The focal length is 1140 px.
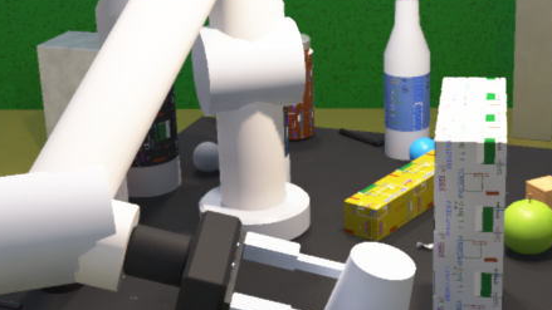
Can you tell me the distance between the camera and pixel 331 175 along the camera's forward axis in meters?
1.475

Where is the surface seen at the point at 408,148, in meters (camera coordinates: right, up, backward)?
(0.174, 0.008, -1.509)

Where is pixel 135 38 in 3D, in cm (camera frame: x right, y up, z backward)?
(-12.9, 10.7, -104.5)

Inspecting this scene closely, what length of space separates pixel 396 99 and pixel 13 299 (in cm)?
57.0

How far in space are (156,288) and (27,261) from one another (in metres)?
0.294

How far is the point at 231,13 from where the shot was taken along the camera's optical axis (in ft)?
3.993

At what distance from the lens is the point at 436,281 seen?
3.228ft

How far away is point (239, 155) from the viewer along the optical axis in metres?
1.266

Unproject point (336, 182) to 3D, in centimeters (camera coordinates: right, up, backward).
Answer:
(7.7, -3.5, -145.0)

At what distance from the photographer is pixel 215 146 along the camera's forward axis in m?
1.489

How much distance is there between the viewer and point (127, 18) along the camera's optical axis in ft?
3.495

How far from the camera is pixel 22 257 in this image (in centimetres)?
91.4

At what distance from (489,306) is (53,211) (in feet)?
1.240

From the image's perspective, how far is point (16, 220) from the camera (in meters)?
0.913

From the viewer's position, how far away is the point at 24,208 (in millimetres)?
918
